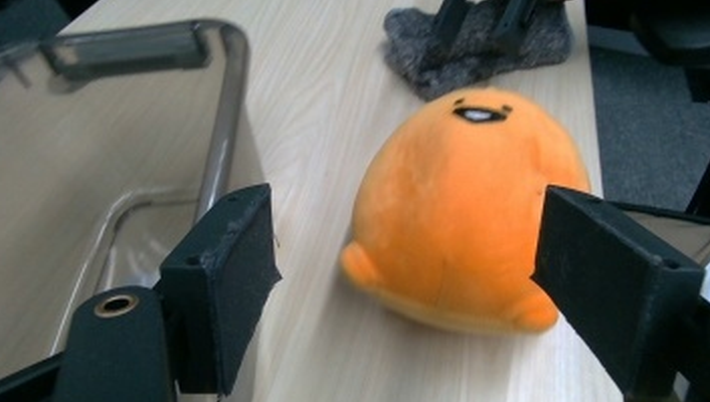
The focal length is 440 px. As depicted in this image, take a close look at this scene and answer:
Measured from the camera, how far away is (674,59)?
34.5 cm

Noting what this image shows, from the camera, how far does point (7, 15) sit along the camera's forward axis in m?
2.076

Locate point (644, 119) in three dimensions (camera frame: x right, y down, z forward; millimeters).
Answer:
(843, -237, 1230)

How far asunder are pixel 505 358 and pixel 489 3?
0.988ft

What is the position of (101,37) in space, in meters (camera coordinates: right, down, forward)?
(-0.155, -0.100, 0.266)

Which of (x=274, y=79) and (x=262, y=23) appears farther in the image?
(x=262, y=23)

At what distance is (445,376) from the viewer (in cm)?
24.7

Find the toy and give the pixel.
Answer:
(465, 210)

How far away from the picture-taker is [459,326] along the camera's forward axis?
0.713 feet

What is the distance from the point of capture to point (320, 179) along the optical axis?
13.57 inches

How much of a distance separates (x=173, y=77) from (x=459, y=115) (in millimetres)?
184

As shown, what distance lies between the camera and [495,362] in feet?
0.816

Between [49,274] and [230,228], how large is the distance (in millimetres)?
262

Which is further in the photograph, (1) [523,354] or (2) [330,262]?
(2) [330,262]

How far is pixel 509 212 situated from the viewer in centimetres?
20.1

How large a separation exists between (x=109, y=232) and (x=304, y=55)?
24.8 cm

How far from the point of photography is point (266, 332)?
274 millimetres

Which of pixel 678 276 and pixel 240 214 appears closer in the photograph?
pixel 678 276
